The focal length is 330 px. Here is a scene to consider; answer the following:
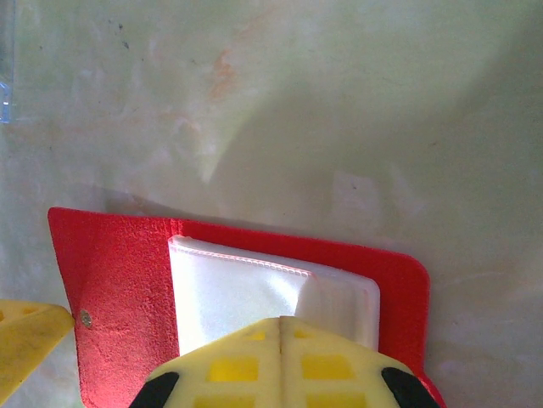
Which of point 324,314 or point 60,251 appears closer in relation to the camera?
point 324,314

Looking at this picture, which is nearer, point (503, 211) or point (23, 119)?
point (503, 211)

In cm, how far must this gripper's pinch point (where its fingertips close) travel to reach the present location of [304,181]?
4.4

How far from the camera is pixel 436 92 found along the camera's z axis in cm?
7.3

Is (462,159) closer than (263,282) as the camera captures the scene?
Yes

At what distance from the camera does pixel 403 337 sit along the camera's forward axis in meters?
0.08

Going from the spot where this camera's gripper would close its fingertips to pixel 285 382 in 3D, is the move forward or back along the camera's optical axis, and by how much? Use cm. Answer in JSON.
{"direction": "back", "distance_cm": 3.3}

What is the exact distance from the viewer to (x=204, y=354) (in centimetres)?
7.1

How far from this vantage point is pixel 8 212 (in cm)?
20.9

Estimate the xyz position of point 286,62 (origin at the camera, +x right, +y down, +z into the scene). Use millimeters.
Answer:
(3, -39, 91)

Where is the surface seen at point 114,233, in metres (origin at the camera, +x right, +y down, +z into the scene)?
(-0.068, 0.012, 0.141)

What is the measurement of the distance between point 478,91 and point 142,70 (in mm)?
109

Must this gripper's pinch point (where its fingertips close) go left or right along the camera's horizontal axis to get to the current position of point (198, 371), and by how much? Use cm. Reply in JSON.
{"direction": "left", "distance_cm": 1.7}

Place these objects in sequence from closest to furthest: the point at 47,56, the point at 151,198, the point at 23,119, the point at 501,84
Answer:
the point at 501,84 → the point at 151,198 → the point at 47,56 → the point at 23,119

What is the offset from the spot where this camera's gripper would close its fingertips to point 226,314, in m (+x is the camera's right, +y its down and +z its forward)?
(-0.018, 0.001, 0.020)

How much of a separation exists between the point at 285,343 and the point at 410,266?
0.116 ft

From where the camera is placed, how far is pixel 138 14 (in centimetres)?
11.9

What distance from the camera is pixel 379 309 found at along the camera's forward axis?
3.38 inches

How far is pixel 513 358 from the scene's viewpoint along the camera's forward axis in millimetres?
73

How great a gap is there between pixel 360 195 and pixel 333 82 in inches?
1.18

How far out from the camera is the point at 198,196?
117 millimetres

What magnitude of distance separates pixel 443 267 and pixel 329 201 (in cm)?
3.2

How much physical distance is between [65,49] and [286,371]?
0.535 feet

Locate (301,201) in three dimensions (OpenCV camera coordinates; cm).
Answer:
(0.8, -0.1, 9.5)

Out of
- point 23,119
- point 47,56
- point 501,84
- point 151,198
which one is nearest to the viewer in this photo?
point 501,84

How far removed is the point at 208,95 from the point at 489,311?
0.322 feet

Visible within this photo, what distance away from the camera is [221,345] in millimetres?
75
